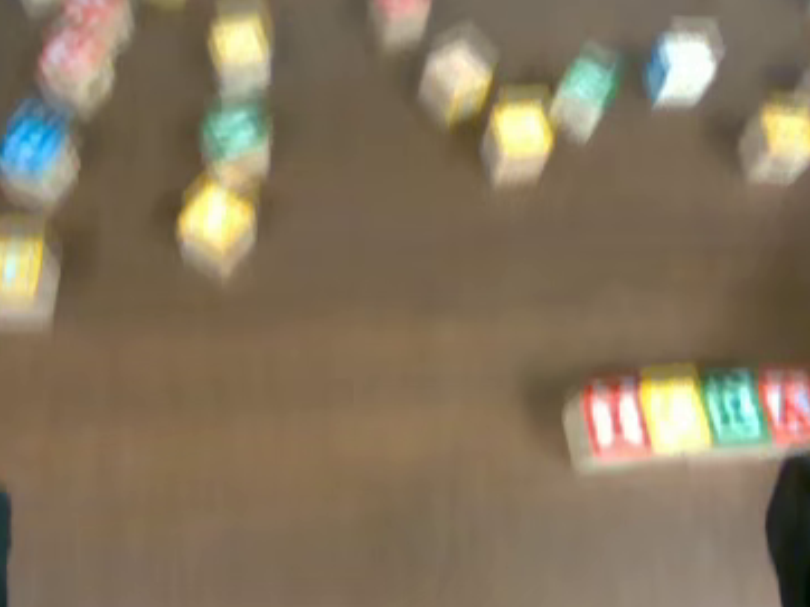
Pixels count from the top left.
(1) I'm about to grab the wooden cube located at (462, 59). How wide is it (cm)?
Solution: ~4.0 centimetres
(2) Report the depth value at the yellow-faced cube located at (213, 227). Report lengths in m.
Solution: ~0.382 metres
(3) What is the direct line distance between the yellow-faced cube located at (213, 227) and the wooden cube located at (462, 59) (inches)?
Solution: ~7.4 inches
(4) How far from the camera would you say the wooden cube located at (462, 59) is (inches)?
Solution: ~17.8 inches
